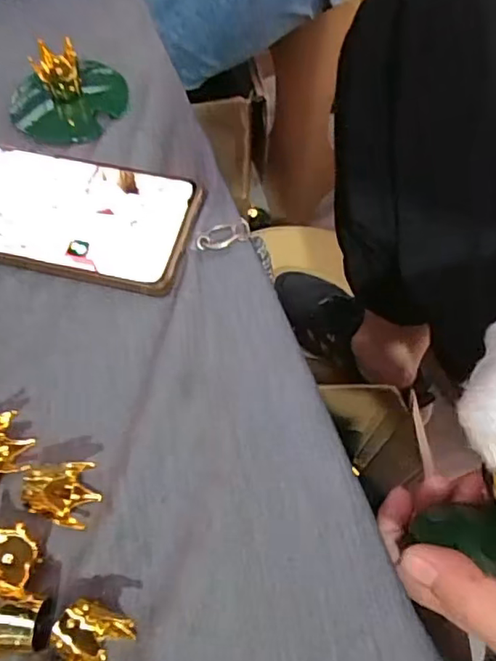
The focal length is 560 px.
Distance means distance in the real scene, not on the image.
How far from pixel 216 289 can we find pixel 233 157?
643mm

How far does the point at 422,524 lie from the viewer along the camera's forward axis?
0.260 meters

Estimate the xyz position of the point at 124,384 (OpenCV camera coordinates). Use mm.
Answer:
(-62, 27, 277)

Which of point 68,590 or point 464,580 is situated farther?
point 68,590

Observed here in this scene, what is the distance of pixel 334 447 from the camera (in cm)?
26.2

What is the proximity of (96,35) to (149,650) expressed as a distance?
395 millimetres

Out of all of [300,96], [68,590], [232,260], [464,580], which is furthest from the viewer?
[300,96]

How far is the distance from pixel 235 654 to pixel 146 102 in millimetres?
325

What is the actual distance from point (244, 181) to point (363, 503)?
0.762 metres

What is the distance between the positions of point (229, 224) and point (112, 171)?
0.074 meters

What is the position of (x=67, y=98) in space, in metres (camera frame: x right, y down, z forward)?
(-0.115, -0.147, 0.369)

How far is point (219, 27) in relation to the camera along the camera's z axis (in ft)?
2.342

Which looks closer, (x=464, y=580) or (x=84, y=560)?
(x=464, y=580)

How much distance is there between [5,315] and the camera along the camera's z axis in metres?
0.297

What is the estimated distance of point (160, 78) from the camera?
15.22 inches

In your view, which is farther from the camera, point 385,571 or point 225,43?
point 225,43

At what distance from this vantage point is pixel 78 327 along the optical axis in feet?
0.971

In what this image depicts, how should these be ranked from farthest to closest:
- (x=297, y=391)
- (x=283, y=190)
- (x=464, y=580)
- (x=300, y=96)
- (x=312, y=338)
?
(x=283, y=190) > (x=300, y=96) > (x=312, y=338) > (x=297, y=391) > (x=464, y=580)

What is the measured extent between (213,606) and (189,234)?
0.193 meters

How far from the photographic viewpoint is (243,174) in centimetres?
93.0

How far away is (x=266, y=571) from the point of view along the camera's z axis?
0.234 metres

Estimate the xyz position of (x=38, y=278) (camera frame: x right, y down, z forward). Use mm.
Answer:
(-115, -28, 308)

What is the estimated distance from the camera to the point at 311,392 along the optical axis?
276mm
